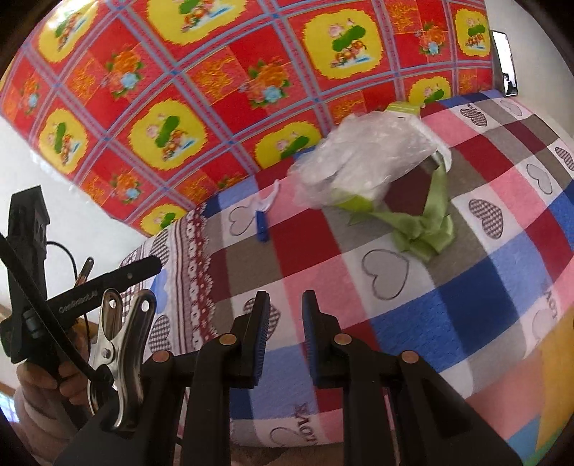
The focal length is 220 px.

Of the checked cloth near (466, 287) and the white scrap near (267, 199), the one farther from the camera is the white scrap.
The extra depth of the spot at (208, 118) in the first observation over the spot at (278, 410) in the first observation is nine centimetres.
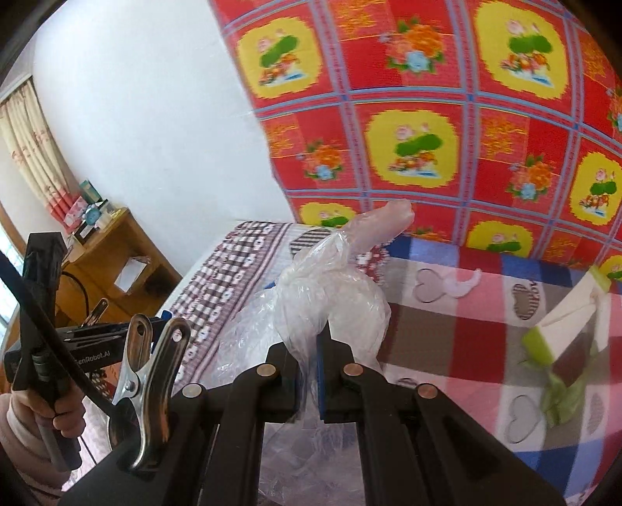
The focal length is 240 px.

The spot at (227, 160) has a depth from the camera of forty-one centimetres.
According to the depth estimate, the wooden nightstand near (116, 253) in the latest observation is one hundred nineteen centimetres from the camera.
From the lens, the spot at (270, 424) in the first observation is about eighteen centimetres away.
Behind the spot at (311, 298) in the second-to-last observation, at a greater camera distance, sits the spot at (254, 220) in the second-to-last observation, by twenty-one centimetres.
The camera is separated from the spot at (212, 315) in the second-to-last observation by twenty-seven centimetres.
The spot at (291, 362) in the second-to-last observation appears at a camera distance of twenty-one centimetres.
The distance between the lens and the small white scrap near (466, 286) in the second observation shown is twenty-seven centimetres.
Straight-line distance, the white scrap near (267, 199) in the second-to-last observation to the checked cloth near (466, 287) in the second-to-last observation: twenty-nine centimetres.
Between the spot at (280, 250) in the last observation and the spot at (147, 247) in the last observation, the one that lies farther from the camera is the spot at (147, 247) in the last observation.
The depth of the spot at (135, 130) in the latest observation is forty-five centimetres.
